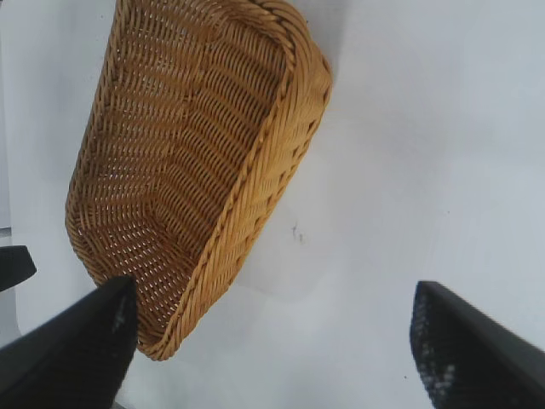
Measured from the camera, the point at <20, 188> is 63.6cm away.
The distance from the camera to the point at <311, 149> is 33.0cm.
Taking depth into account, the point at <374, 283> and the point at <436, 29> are 17.0cm apart.
